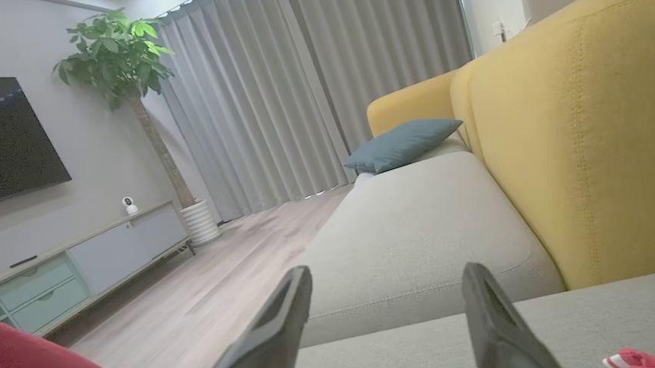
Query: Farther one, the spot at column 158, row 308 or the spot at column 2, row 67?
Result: I'd go with the spot at column 2, row 67.
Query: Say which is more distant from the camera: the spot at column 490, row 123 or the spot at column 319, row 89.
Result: The spot at column 319, row 89 is the farther one.
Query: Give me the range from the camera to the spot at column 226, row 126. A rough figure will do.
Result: Its depth is about 417 centimetres.
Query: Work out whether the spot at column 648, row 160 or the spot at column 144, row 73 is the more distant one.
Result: The farther one is the spot at column 144, row 73.
